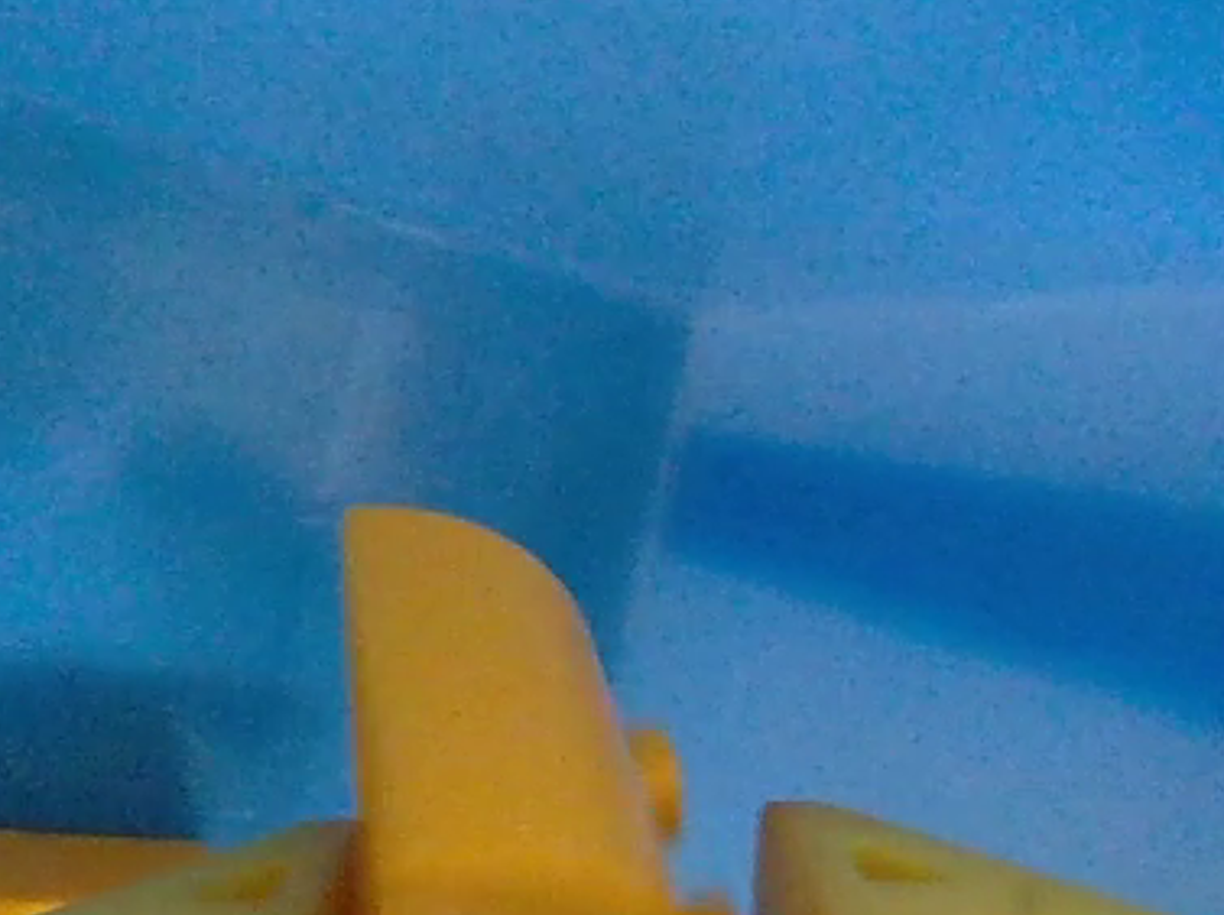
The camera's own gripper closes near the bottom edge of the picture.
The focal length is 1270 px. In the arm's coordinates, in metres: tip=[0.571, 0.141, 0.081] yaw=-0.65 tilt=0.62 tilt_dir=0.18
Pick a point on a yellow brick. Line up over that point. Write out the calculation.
Yellow brick: at (488, 812)
Spot straight below the gripper: (570, 873)
Error right in the picture ≈ -0.011 m
Error up in the picture ≈ 0.009 m
Picture right, in the arm's axes = (cos(yaw), sin(yaw)) = (cos(-0.65), sin(-0.65)) = (0.796, -0.605)
Picture up, in the arm's axes = (-sin(yaw), cos(yaw)) = (0.605, 0.796)
Move = error right × picture right + error up × picture up = -0.011 × (0.796, -0.605) + 0.009 × (0.605, 0.796) = (-0.003, 0.014) m
New position = tip + move = (0.571, 0.141) + (-0.003, 0.014) = (0.568, 0.155) m
Distance to move = √((-0.003)² + 0.014²) = 0.014 m
Already lined up (within 0.02 m)? 0.014 < 0.02, so yes
